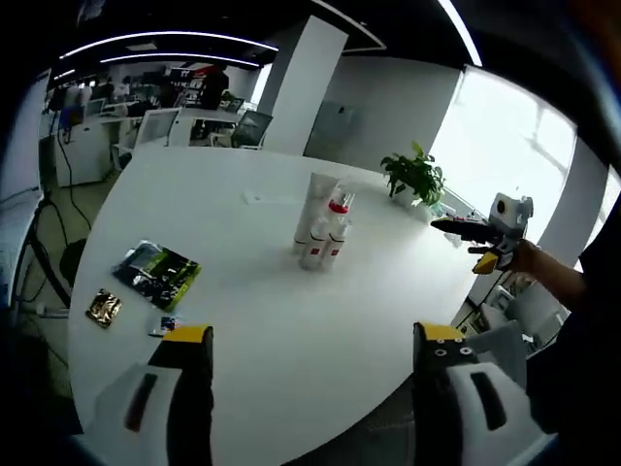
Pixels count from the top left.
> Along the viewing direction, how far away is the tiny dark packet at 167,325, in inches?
8.7 in
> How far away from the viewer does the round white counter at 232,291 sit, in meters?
0.320 m
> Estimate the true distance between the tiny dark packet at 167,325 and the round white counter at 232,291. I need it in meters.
0.130 m
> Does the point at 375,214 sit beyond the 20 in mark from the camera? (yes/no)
Yes
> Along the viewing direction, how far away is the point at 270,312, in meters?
0.314 m
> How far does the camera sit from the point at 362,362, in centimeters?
28.1 cm
